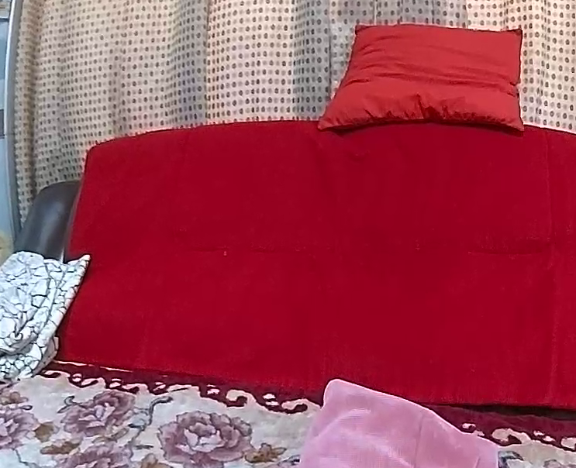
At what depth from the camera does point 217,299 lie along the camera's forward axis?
0.888 metres

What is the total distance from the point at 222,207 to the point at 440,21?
2.306ft

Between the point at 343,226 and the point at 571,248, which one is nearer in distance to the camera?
the point at 571,248

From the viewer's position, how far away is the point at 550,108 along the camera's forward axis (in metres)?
0.994

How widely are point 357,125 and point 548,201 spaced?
39.9 centimetres

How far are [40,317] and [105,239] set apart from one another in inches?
9.02

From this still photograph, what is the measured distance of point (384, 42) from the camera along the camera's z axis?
1065mm

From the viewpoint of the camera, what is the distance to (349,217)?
87.3 centimetres

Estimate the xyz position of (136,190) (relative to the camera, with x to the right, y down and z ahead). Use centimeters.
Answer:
(-35.2, -11.2, 107.0)

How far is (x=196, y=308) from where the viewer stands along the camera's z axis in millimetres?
894

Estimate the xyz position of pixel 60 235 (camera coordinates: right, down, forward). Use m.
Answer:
(-0.653, -0.030, 1.257)

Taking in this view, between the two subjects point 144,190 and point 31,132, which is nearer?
point 144,190

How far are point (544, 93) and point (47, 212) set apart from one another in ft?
4.507

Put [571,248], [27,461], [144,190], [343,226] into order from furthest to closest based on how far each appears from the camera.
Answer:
1. [144,190]
2. [343,226]
3. [571,248]
4. [27,461]

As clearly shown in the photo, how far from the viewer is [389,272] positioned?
810 millimetres

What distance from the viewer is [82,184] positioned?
1.155 meters

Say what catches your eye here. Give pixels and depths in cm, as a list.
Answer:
- red cushion [429, 80]: 93.7 cm
- red throw [390, 270]: 81.0 cm

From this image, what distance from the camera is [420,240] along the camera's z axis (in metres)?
0.810
